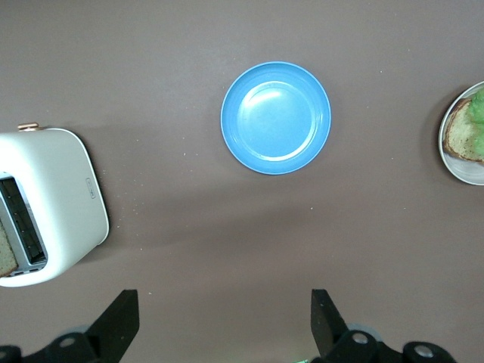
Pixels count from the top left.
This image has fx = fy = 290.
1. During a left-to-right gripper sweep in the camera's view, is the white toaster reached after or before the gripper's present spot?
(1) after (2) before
2
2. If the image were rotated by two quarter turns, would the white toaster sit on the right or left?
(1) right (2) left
1
